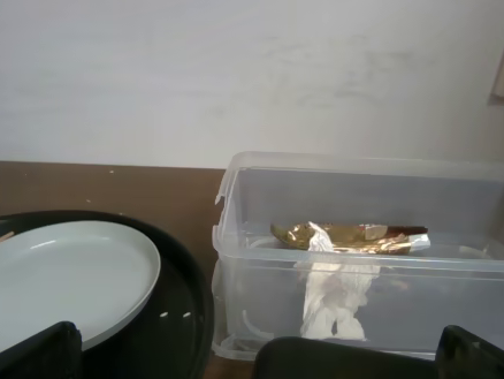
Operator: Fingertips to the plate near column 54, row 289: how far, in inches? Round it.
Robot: 13 in
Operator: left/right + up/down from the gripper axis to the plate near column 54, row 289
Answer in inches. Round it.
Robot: left by 8 in and down by 6 in
